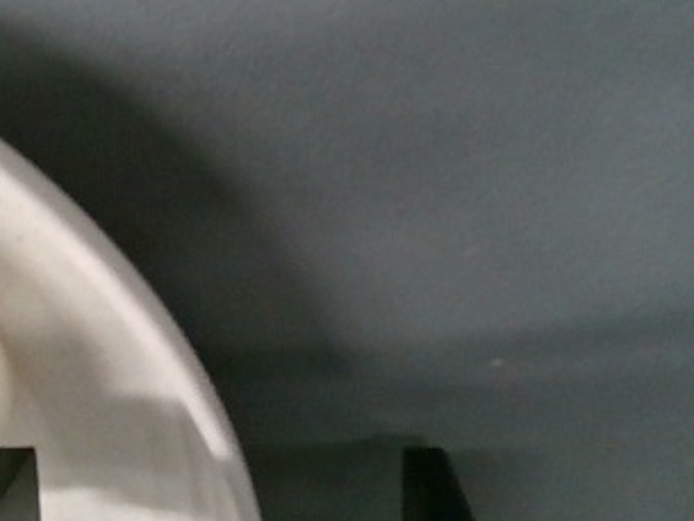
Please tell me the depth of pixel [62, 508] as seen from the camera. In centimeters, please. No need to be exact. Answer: 17 cm
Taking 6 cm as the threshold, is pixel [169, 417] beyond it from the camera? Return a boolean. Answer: True
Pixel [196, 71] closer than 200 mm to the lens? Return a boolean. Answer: True
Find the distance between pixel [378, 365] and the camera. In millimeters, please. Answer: 153 mm
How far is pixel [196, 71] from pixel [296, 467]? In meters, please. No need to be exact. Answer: 0.08 m
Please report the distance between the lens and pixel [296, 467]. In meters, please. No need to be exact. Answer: 0.17 m
